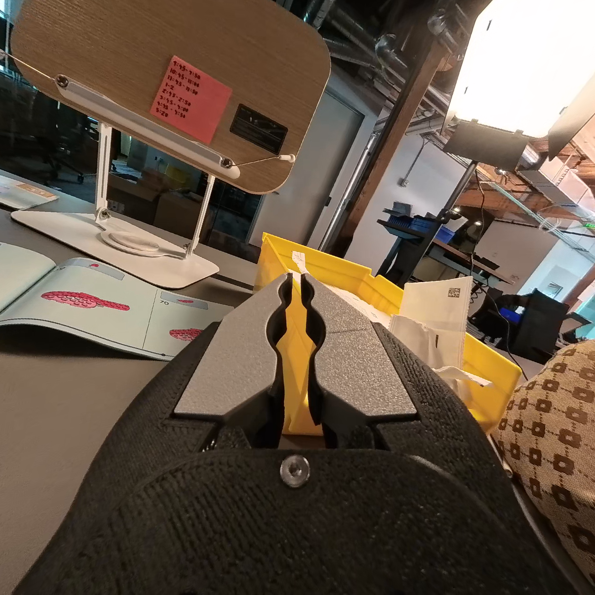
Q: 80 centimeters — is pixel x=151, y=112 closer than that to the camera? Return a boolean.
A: True
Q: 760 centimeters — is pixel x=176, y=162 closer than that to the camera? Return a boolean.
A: True
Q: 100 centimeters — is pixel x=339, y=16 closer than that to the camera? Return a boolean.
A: False
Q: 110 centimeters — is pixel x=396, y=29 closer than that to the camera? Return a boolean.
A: False
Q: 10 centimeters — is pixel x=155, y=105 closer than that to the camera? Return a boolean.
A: False
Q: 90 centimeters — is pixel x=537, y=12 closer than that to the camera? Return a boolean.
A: True
